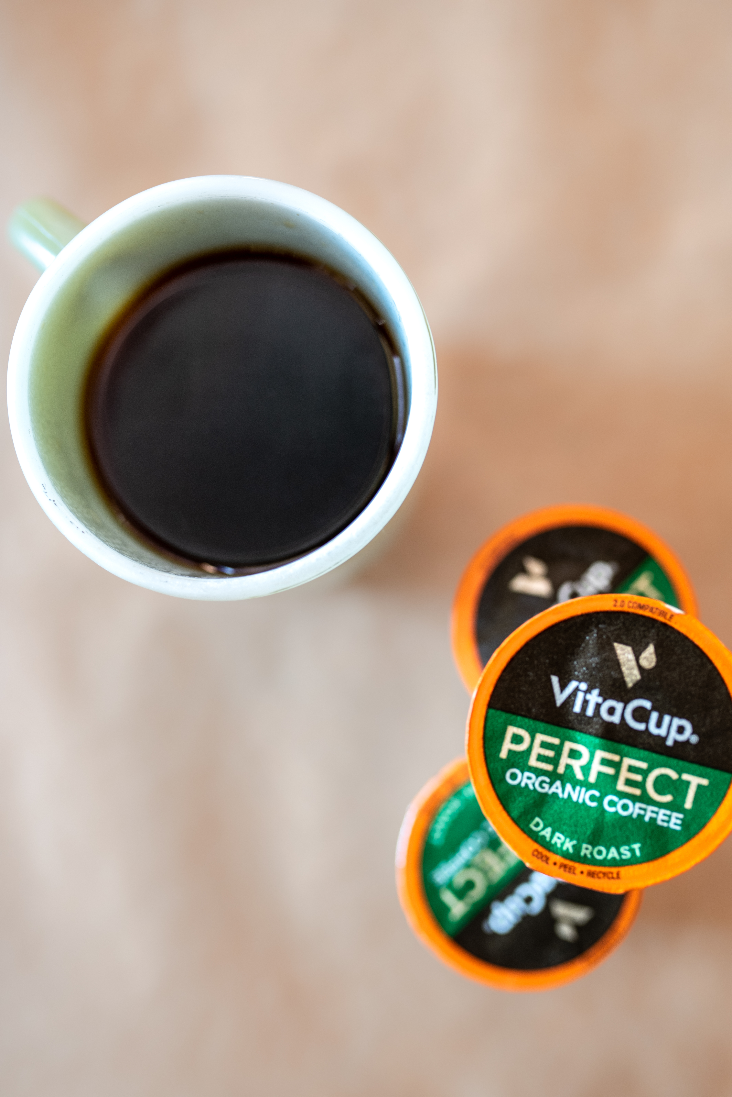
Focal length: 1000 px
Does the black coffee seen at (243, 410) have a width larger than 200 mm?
no
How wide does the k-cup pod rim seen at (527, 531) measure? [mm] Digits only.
47
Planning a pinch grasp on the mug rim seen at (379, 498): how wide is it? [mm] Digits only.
68
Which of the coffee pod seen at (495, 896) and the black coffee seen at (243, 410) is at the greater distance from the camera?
coffee pod
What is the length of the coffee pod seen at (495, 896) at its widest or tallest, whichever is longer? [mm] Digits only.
53
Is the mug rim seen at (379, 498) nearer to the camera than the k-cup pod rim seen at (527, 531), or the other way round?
mug rim
